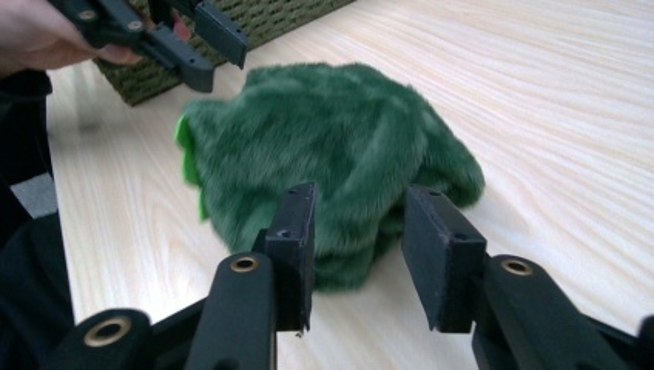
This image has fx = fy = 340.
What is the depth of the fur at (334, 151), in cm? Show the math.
Physical size ≈ 12.9 cm
Edge pixels: (219, 235), (415, 93)
Size in pixels = √((415 − 219)² + (235 − 93)²) = 242 px
Distance from the camera = focal length × physical size / size in pixels = 340 × 12.9 / 242 = 18.1 cm
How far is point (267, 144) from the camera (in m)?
0.171
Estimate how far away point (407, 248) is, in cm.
10.7
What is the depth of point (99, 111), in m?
0.364
